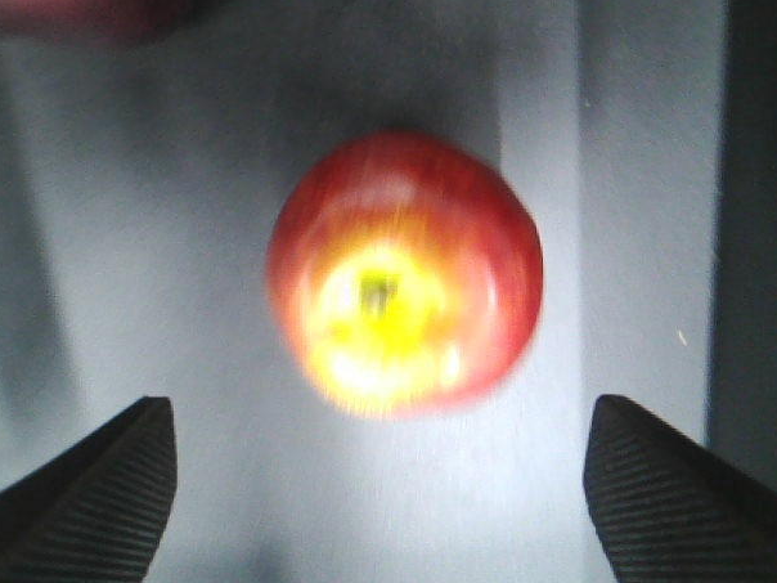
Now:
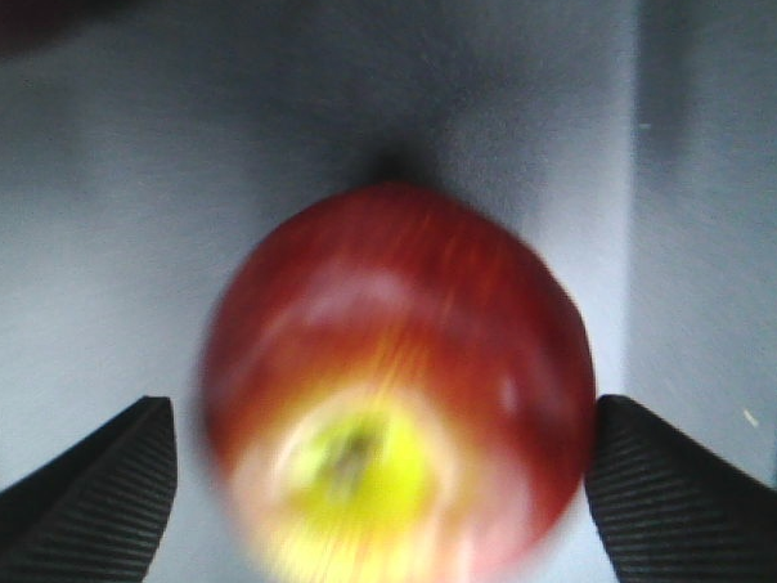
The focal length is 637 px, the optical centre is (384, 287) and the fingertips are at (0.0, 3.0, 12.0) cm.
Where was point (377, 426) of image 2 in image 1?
[393, 274]
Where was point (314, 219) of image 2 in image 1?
[347, 149]
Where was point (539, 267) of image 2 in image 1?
[500, 180]
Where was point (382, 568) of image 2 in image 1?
[399, 374]
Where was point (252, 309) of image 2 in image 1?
[308, 202]
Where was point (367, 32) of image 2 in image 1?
[380, 35]
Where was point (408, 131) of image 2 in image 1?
[410, 109]
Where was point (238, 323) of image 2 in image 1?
[298, 212]
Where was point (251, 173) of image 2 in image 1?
[293, 141]
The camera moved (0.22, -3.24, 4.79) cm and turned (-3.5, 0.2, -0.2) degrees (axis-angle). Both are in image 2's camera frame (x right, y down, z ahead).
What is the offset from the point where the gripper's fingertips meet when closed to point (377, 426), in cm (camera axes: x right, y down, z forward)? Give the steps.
Match in image 1: (393, 274)
Lens distortion: small
Corrected for the turn = (393, 274) rotated by (3.5, -0.2, 0.2) degrees = (391, 235)
Parallax in y = 235 - 426 = -191 px
Pixels from centre = 235 - 287 = -52 px
Depth = (focal length * move down - pixels from centre * move ahead) / parallax = (637 * (-3.24) - (-52) * 4.79) / (-191) = (-2063.88 - (-249.08)) / (-191) = -1814.8 / (-191) = 9.5 cm
Right of the camera = (x - centre x) * depth / focal length = (377 - 384) * 9.5 / 637 = -0.1 cm
Down from the camera = (y - centre y) * depth / focal length = (426 - 287) * 9.5 / 637 = 2.1 cm
From the fingertips = (right, down, depth) - fingertips = (-0.1, 2.1, 9.5) - (0.0, 3.0, 12.0) = (-0.1, -0.9, -2.5) cm
Would closing now pinch that exact spot? maybe
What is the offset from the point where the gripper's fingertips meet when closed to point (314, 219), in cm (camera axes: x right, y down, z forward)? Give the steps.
Match in image 1: (347, 149)
Lens distortion: small
Corrected for the turn = (347, 149) rotated by (3.5, -0.2, 0.2) degrees = (345, 107)
Parallax in y = 107 - 219 = -112 px
Pixels from centre = 107 - 287 = -180 px
Depth = (focal length * move down - pixels from centre * move ahead) / parallax = (637 * (-3.24) - (-180) * 4.79) / (-112) = (-2063.88 - (-862.2)) / (-112) = -1201.68 / (-112) = 10.7 cm
Right of the camera = (x - centre x) * depth / focal length = (314 - 384) * 10.7 / 637 = -1.2 cm
Down from the camera = (y - centre y) * depth / focal length = (219 - 287) * 10.7 / 637 = -1.1 cm
From the fingertips = (right, down, depth) - fingertips = (-1.2, -1.1, 10.7) - (0.0, 3.0, 12.0) = (-1.2, -4.1, -1.3) cm
Would closing now pinch that exact spot? no
